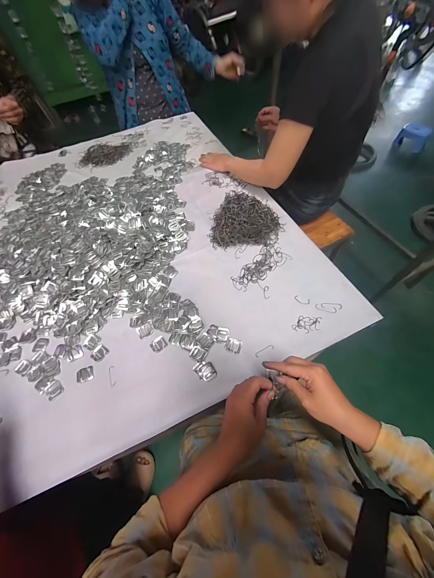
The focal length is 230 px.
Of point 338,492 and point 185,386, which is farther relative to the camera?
point 185,386

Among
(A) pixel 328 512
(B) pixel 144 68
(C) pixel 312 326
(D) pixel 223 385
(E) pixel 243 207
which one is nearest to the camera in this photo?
(A) pixel 328 512

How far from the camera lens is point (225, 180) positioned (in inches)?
32.34

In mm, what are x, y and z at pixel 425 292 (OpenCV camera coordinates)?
(1272, 19, 1397)

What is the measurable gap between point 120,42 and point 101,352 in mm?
1176

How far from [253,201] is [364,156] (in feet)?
7.817

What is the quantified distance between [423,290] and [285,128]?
142.4 centimetres

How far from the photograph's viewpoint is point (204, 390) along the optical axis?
1.543 feet

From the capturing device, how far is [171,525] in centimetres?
29.1

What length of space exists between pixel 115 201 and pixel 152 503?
684 mm

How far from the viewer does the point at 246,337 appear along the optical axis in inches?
20.38

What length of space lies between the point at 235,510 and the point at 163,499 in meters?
0.128

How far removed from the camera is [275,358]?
489 mm

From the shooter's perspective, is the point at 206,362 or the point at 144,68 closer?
the point at 206,362

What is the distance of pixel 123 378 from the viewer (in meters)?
0.494

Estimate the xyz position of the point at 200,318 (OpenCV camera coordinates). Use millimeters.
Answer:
(-40, 70, 543)

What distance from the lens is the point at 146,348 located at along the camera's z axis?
521 millimetres

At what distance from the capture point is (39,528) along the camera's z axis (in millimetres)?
414

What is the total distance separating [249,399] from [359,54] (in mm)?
720

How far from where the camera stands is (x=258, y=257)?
0.635m

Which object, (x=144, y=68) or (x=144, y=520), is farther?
(x=144, y=68)

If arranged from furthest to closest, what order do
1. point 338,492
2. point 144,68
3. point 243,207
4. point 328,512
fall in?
point 144,68
point 243,207
point 338,492
point 328,512

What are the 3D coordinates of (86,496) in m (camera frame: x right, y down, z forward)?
(-0.460, 0.735, 0.809)
